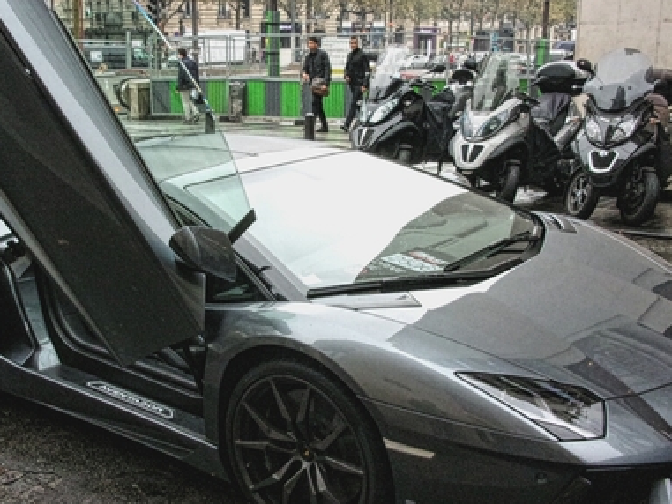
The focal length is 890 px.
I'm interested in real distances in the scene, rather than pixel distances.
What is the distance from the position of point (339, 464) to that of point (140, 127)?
4.62 feet

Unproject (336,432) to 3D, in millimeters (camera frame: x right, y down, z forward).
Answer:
(-2, 578, 2876)

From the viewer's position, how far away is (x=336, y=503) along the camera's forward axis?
291cm

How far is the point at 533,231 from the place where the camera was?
4074 mm

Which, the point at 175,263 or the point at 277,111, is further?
the point at 277,111

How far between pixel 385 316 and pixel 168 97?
117cm

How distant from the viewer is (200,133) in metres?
3.26

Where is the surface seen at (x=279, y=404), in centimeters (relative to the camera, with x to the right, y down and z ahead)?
(-19, 51, 299)

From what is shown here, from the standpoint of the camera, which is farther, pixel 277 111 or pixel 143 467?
pixel 277 111

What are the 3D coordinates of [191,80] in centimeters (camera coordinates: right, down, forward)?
(-53, -63, 324)

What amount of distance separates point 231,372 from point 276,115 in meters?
18.3

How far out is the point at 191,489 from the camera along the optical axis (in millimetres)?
3477

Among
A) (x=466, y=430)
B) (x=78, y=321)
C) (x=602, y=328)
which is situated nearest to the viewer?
(x=466, y=430)

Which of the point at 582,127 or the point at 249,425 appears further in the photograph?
the point at 582,127

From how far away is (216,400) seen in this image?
10.4ft

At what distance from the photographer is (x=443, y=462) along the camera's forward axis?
2657mm

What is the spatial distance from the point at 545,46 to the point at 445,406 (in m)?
19.2

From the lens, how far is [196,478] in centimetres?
357

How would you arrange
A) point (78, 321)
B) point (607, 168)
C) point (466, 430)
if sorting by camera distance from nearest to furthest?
point (466, 430)
point (78, 321)
point (607, 168)

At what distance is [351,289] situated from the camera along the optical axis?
321 centimetres

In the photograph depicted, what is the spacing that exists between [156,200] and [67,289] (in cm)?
49

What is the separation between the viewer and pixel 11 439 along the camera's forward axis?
3917mm

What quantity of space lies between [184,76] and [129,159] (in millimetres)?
449
